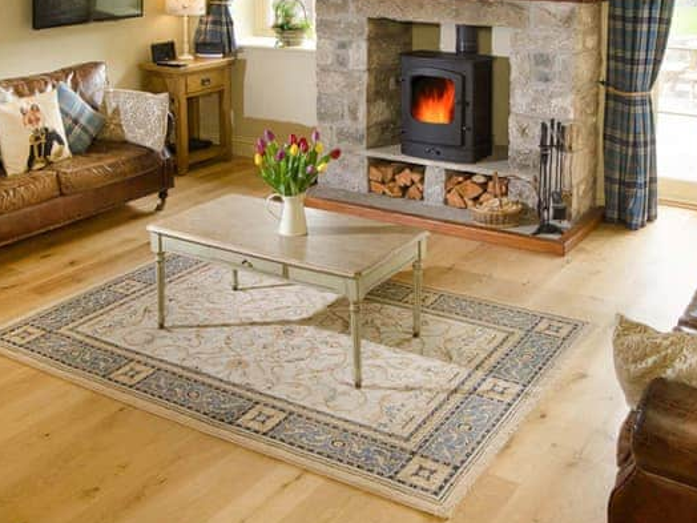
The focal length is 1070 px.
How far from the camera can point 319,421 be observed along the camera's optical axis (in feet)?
13.3

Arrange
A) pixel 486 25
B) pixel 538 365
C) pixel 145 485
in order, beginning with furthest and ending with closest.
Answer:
1. pixel 486 25
2. pixel 538 365
3. pixel 145 485

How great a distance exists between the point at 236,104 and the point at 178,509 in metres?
5.11

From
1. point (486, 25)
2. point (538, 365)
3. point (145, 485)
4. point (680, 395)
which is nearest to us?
point (680, 395)

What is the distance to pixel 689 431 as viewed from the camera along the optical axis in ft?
9.00

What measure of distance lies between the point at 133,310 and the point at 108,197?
4.84 ft

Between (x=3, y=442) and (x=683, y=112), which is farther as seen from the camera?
(x=683, y=112)

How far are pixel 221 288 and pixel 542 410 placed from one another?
1.88 meters

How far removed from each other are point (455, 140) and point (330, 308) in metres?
1.84

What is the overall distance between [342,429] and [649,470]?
4.62 feet

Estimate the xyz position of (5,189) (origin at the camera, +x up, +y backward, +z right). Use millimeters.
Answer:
(388, -5718, -1852)

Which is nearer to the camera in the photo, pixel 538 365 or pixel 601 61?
pixel 538 365

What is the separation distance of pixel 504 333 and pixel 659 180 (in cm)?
243

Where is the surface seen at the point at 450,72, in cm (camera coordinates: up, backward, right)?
(114, -650, 61)

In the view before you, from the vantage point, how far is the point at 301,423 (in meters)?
4.05

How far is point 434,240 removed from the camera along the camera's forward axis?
6.24 m

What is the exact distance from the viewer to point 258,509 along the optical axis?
3.52 m

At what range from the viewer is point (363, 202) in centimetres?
674

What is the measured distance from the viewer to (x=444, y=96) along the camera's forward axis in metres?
6.59

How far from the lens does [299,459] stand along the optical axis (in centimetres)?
380

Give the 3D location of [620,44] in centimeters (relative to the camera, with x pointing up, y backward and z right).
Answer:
(124, -624, 155)

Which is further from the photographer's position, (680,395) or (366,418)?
(366,418)

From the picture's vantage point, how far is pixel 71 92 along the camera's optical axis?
659 cm
